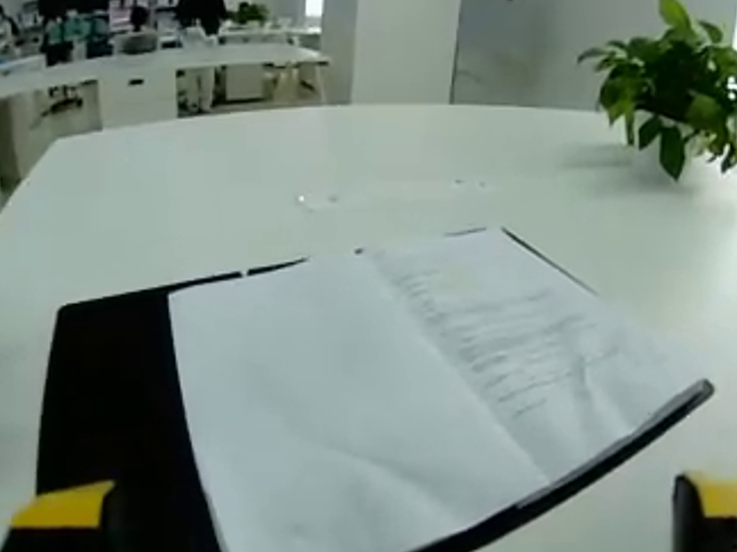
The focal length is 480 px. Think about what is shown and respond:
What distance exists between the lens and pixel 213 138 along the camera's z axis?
0.86m

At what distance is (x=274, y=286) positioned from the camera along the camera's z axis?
0.43m

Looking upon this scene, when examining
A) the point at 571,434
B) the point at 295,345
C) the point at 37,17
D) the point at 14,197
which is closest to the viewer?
the point at 571,434

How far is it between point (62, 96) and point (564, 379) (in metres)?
5.95

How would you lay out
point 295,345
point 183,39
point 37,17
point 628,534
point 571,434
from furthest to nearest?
point 37,17, point 183,39, point 295,345, point 571,434, point 628,534

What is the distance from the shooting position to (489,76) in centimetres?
351.1

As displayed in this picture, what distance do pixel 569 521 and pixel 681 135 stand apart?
774 millimetres

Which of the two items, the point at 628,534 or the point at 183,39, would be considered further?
the point at 183,39

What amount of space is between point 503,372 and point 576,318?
110mm

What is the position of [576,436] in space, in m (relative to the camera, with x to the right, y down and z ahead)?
(0.133, 0.105, 0.277)

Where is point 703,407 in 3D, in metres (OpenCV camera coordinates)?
(0.267, 0.108, 0.306)

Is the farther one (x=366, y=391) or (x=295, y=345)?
(x=295, y=345)

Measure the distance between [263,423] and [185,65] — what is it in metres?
2.25

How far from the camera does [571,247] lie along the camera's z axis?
0.53 metres

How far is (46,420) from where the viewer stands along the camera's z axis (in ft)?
0.89

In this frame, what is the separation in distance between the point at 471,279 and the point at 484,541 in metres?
0.26

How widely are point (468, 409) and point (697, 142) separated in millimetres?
843

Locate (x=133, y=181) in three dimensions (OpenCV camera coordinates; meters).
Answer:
(-0.361, -0.142, 0.662)

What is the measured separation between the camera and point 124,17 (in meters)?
3.93

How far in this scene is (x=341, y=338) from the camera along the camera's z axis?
36.5cm

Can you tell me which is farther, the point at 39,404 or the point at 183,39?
the point at 183,39

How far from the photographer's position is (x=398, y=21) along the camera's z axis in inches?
106.30

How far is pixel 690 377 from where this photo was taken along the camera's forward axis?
31.3cm
